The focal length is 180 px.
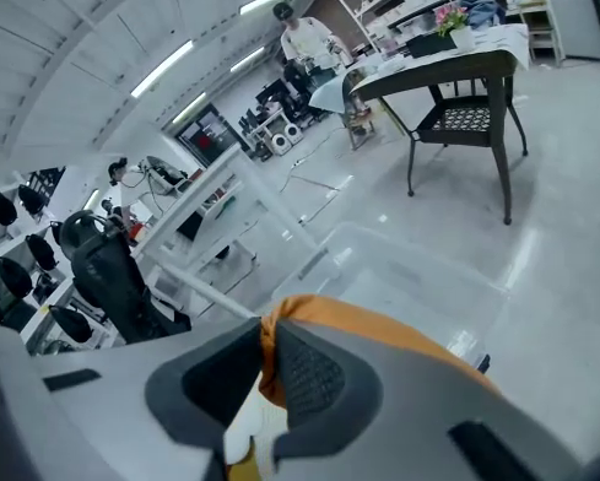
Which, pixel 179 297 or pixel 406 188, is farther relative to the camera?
pixel 179 297

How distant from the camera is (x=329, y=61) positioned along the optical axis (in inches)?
50.44

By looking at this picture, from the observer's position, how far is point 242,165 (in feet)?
1.80

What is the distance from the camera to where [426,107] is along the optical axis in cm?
145.5

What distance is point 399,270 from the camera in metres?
0.68

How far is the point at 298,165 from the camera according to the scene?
2556 millimetres

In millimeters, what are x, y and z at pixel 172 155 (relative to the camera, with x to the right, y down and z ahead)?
(-3004, -2043, 3508)

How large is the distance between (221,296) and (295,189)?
1.52 meters

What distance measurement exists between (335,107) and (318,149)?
1251 mm

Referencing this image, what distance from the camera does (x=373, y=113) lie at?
1413 mm

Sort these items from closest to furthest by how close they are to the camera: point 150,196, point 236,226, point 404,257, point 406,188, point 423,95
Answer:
point 404,257 < point 236,226 < point 406,188 < point 150,196 < point 423,95

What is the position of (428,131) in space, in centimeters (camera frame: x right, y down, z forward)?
(60.7, -47.9, 70.2)

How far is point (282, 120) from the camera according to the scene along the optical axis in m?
3.59

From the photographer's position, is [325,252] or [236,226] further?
[325,252]

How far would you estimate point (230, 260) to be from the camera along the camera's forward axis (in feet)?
5.96

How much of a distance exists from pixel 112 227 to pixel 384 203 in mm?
1451

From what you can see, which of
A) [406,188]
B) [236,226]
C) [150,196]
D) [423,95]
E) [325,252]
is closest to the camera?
[236,226]

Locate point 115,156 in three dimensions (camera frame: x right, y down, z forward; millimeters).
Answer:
(-4086, -1881, 2697)

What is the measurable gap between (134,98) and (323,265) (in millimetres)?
4196

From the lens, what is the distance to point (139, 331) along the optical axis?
1.803 ft

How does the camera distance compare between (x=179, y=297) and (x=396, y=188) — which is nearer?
(x=396, y=188)

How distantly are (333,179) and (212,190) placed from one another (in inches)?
52.78

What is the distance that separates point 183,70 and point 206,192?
172.05 inches
